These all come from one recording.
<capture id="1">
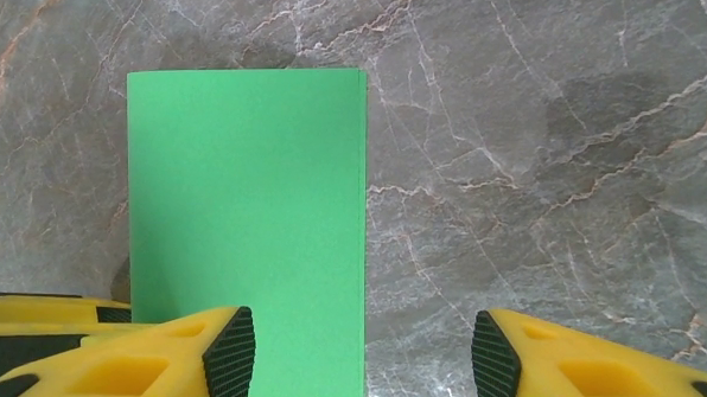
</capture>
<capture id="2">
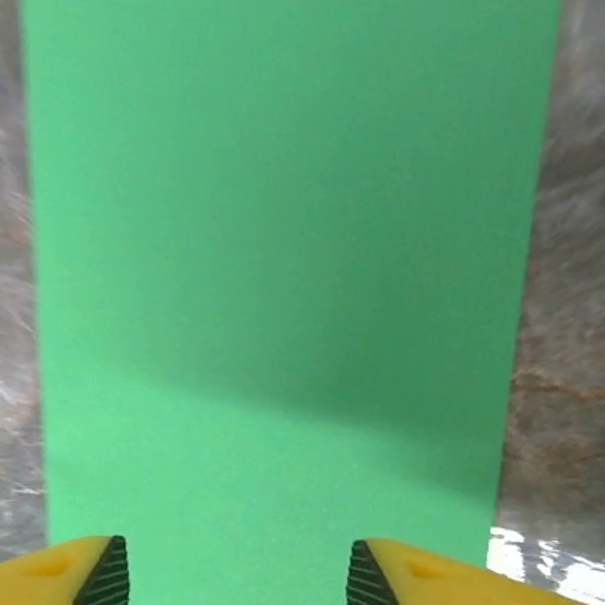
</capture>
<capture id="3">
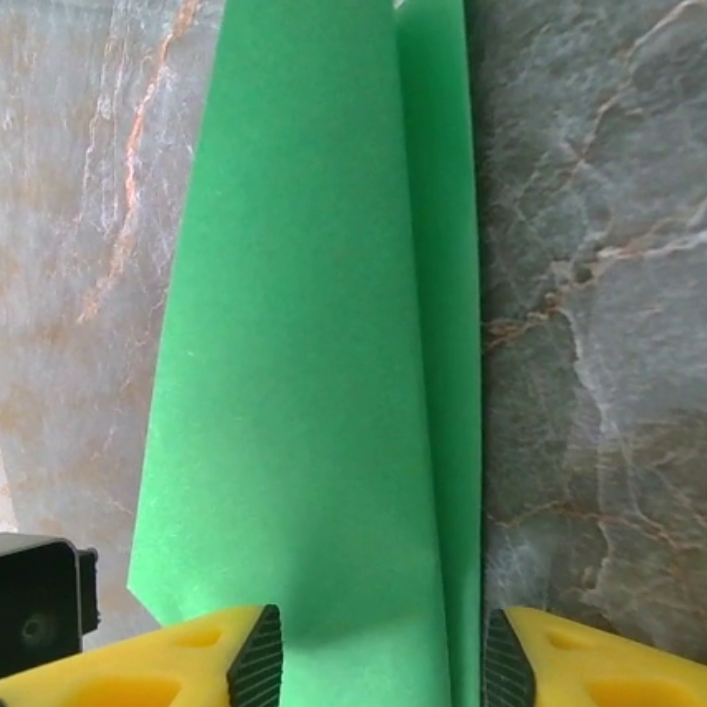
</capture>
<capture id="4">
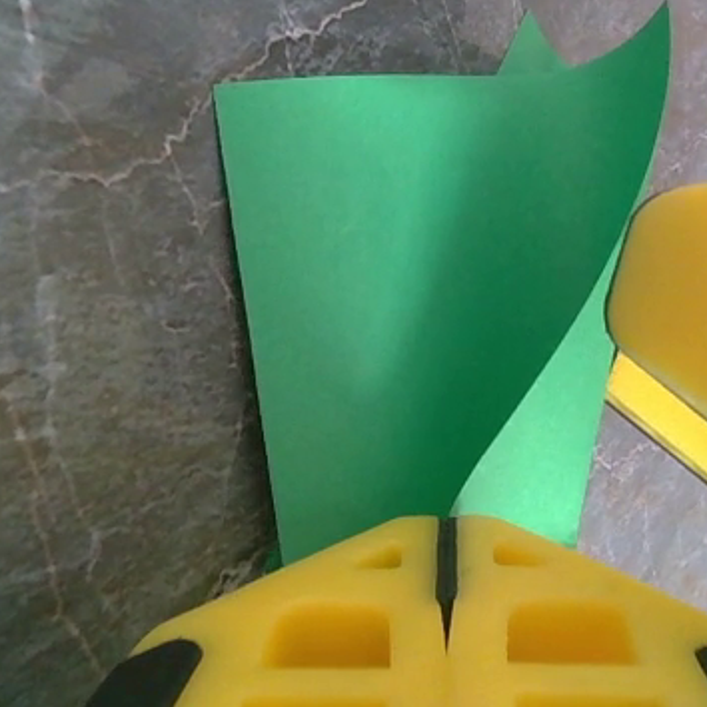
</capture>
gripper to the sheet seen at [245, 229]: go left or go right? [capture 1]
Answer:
Should be left.
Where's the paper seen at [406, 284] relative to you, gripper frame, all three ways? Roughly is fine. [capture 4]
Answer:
Looks like 0 inches left, 1 inch up and 1 inch forward.
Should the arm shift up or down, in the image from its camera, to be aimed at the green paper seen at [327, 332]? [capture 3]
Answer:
Move the hand up.
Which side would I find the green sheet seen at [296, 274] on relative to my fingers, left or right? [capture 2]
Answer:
Right, I think.
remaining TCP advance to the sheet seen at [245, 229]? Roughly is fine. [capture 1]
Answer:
Looks like 2 inches.
